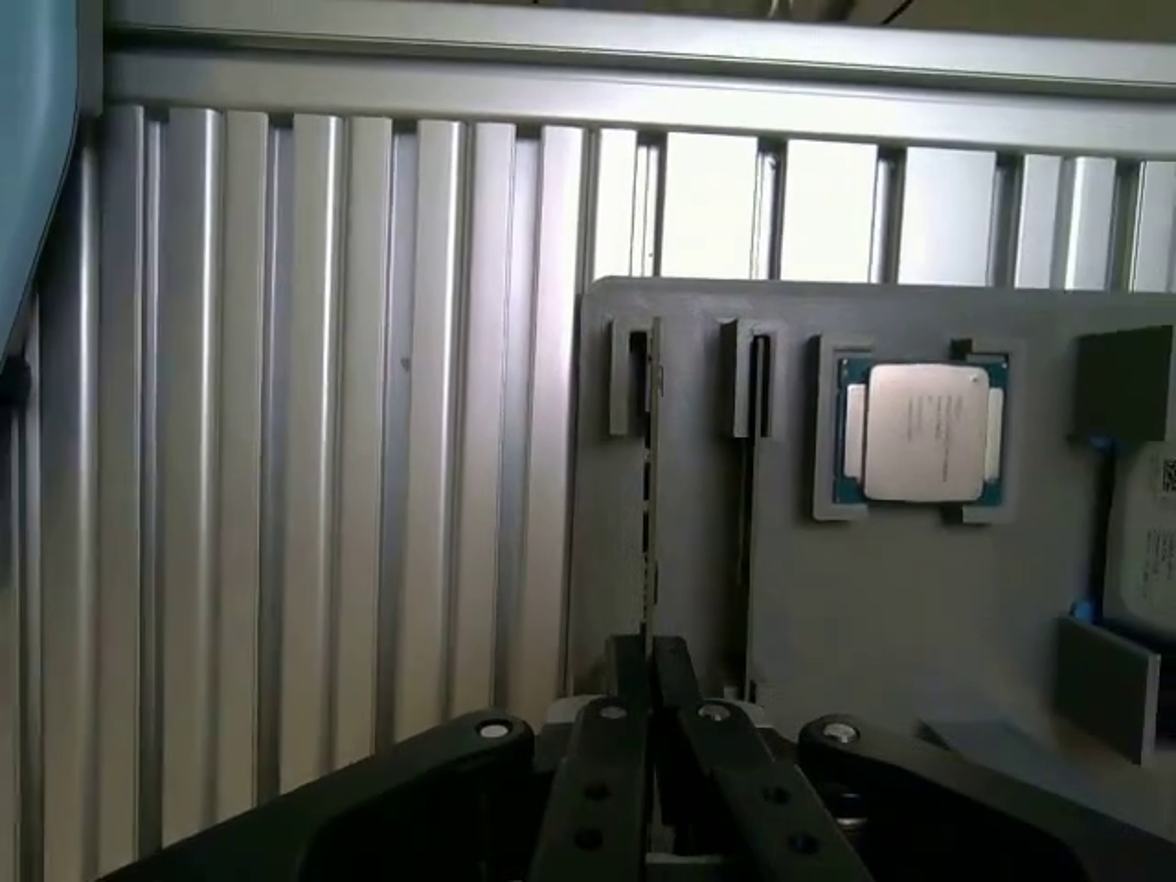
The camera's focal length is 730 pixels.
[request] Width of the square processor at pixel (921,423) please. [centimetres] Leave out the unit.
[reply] 5
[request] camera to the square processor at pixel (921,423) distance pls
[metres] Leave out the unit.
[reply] 0.22
